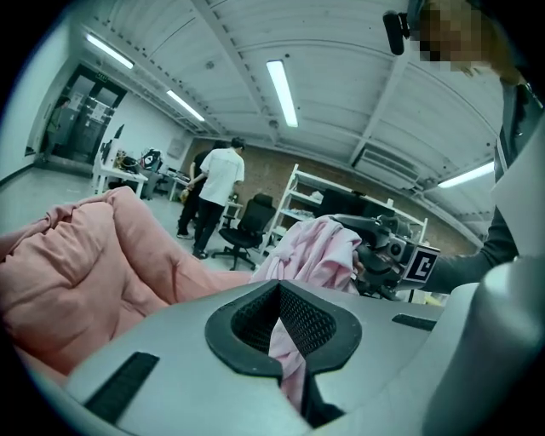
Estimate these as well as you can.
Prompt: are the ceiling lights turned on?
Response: yes, they're on.

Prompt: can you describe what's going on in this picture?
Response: it's a wide fisheye view of an indoor workspace, with a gripper in front and pink fabric around it. a few people are around the room, including one close by on the right with a blurred face. there are desks, an office chair and shelving in the background under long ceiling lights.

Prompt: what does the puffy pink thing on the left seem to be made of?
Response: it looks like soft, padded fabric.

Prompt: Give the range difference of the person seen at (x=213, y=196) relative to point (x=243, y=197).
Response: -6.5 ft

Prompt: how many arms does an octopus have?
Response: an octopus has eight arms.

